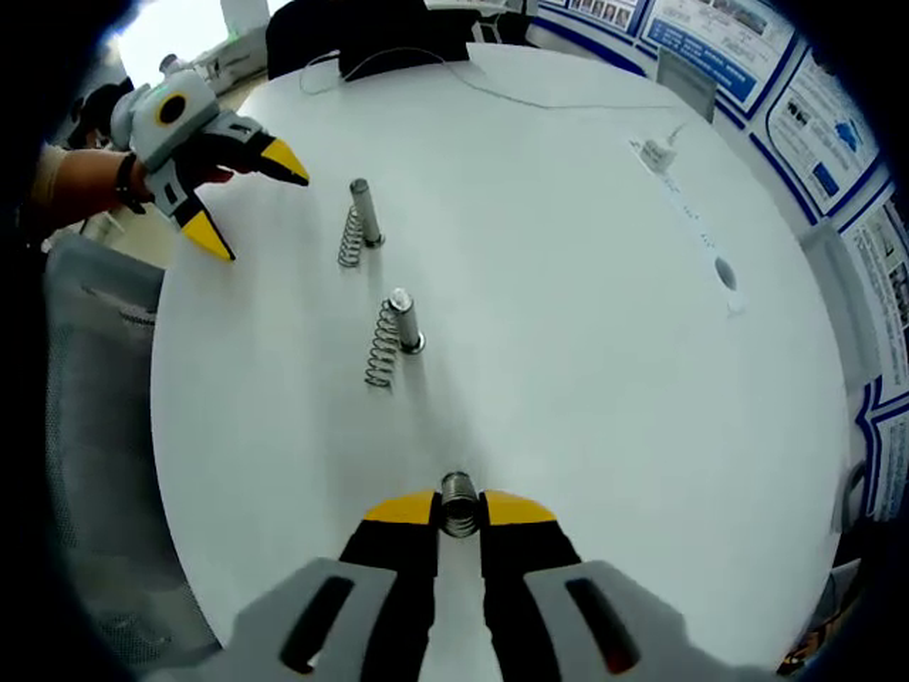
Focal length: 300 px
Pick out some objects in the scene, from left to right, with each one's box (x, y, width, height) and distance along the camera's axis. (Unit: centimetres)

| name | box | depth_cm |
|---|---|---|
| metal pin | [349, 178, 36, 71] | 15.0 |
| metal pin | [389, 288, 36, 66] | 16.3 |
| white plug | [641, 139, 35, 34] | 24.6 |

